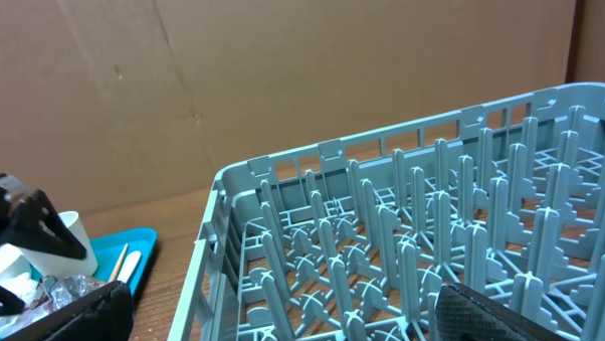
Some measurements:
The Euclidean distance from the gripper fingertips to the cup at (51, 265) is 42.7 centimeters.
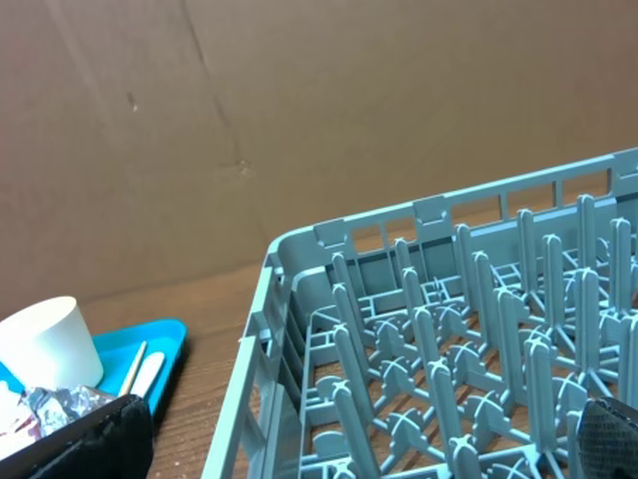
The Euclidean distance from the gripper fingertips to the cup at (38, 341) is 40.6 centimeters.
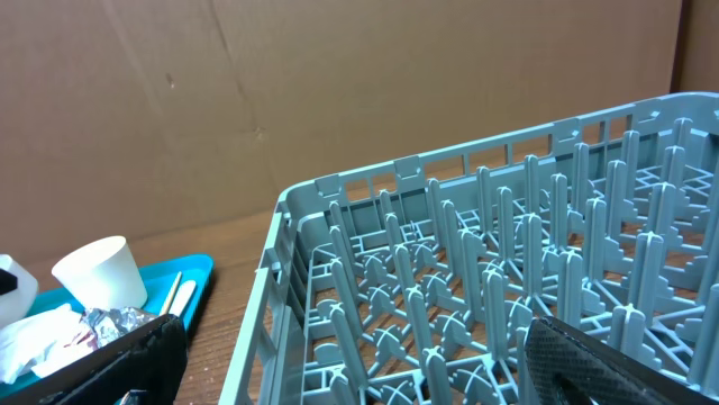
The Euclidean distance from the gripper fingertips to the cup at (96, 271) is 40.7 centimeters.
